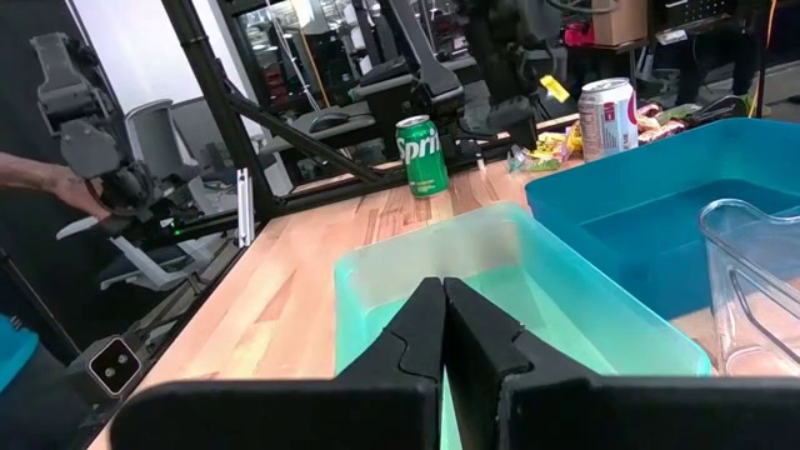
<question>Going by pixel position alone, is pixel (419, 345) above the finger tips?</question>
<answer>No.</answer>
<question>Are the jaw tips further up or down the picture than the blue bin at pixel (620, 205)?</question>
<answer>In the picture, the jaw tips appear further down.</answer>
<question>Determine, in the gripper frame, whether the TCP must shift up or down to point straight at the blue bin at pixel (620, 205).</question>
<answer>You'd move down.</answer>
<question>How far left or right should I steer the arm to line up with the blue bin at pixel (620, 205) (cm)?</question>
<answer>Should be 22.7 cm right.</answer>
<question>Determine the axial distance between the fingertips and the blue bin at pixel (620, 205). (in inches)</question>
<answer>13.3 in from the fingertips.</answer>
